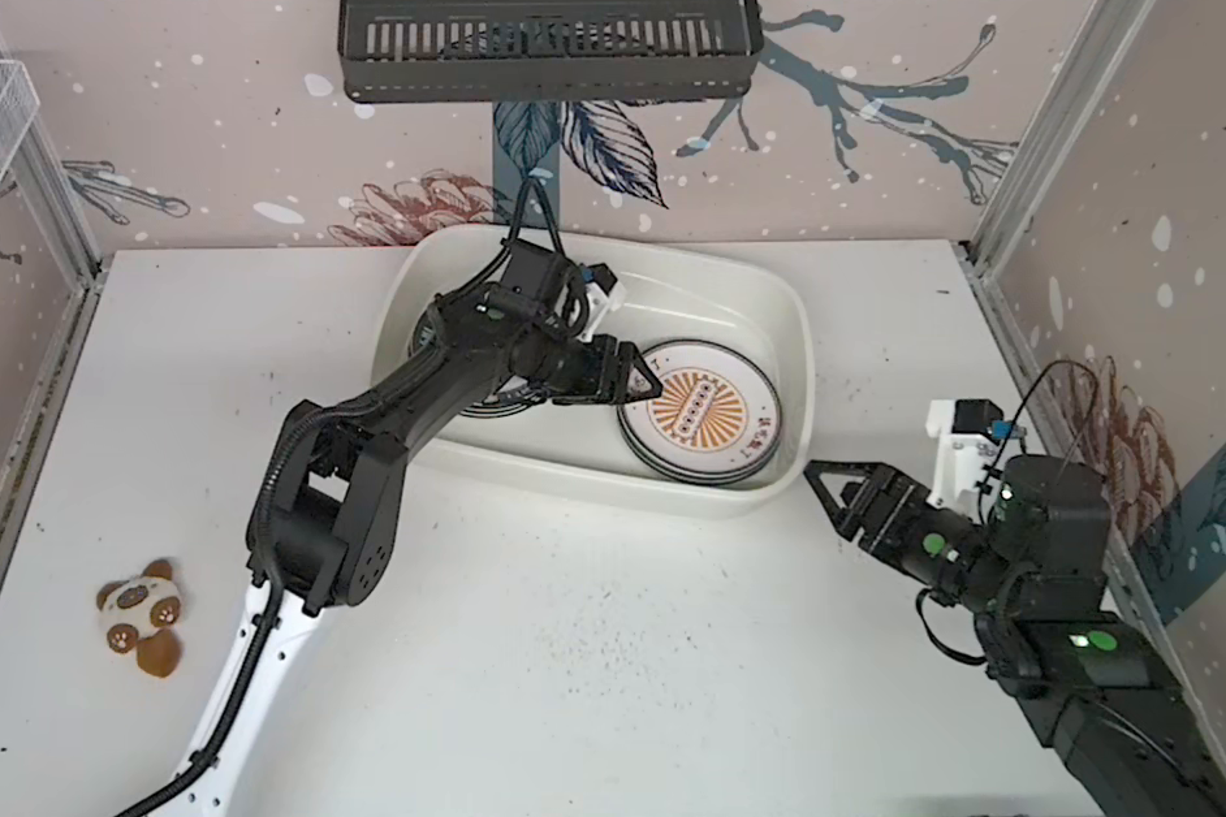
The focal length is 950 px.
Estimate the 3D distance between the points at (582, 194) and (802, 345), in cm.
34.8
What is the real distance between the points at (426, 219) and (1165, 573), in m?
0.907
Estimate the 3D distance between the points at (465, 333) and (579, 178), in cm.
46.2
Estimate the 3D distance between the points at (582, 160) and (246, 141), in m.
0.412
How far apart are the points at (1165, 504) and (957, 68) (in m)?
0.510
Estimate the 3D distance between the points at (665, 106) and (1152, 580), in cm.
72.2
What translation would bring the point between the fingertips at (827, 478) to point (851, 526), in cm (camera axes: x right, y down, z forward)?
-1.1, 2.4, -8.4
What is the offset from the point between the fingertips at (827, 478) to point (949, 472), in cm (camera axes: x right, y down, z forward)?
6.1, -1.7, -9.0
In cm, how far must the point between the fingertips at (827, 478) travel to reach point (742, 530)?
18.6
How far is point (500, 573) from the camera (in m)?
0.955
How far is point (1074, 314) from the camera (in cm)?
110.1
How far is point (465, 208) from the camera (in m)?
1.231
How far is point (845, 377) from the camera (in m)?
1.103
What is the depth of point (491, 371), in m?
0.802
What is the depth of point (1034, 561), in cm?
61.5
